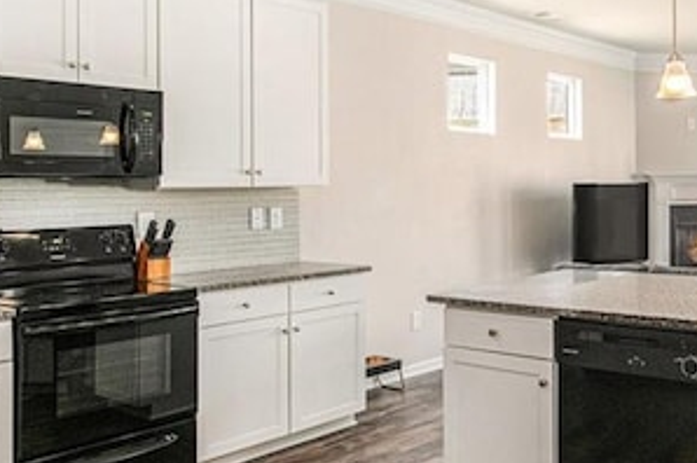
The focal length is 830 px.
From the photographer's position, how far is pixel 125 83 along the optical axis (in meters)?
3.92

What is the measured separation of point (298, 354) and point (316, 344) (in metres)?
0.13

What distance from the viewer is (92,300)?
11.4ft

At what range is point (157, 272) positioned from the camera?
4.15 m

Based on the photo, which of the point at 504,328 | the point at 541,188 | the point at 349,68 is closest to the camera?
the point at 504,328

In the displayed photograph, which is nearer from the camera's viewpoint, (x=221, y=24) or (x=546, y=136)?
(x=221, y=24)

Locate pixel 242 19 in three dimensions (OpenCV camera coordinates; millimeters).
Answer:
(-513, -1065, 4335)

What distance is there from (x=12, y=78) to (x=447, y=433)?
2193 millimetres

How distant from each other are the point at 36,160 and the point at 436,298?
1697mm

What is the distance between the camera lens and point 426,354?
19.2ft

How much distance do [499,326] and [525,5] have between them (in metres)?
3.51

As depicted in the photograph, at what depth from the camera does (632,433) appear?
2.68m

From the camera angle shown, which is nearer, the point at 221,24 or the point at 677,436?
the point at 677,436

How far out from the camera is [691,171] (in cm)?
779

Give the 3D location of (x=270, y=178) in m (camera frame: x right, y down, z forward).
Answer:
(-0.39, -0.28, 4.48)

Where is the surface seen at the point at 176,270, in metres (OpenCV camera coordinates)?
(-0.83, 0.19, 4.43)

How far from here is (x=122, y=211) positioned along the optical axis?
4.23 metres

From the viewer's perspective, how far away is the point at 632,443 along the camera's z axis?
8.80 feet

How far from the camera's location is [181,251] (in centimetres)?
445

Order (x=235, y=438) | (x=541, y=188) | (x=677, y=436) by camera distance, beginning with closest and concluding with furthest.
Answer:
1. (x=677, y=436)
2. (x=235, y=438)
3. (x=541, y=188)

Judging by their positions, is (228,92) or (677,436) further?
(228,92)

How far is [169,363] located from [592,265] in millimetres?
4160

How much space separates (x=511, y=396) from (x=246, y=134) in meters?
2.06
